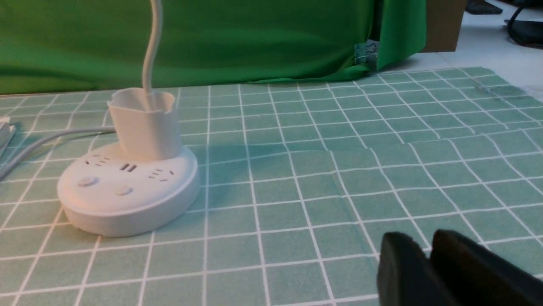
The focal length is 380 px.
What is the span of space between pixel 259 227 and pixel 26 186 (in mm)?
261

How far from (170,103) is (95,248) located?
0.499 feet

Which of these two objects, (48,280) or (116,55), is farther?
(116,55)

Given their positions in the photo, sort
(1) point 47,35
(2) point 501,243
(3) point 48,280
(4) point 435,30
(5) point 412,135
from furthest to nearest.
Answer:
1. (4) point 435,30
2. (1) point 47,35
3. (5) point 412,135
4. (2) point 501,243
5. (3) point 48,280

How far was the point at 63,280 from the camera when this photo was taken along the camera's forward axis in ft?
1.025

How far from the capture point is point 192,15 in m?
0.584

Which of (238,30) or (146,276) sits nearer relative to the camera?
(146,276)

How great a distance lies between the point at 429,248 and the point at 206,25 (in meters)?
0.452

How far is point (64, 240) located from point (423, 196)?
0.343m

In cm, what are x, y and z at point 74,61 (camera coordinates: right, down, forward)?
(-31.4, -15.1, 59.2)

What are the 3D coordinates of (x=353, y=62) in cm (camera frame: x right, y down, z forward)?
(12.2, -16.2, 63.8)

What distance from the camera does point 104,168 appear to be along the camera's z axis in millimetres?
387

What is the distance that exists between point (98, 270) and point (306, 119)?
316 mm

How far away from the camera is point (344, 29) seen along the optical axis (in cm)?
61.8

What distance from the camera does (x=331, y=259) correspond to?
1.066ft

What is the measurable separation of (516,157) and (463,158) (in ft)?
0.201

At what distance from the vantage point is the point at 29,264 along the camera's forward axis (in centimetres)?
32.6

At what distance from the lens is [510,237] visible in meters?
0.342

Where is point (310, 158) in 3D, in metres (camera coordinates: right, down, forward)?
(0.036, -0.002, 0.449)

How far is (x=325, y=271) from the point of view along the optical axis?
0.315 metres

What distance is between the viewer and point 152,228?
35.6cm

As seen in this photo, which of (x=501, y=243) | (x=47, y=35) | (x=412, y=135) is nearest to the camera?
(x=501, y=243)

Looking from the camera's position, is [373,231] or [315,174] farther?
[315,174]
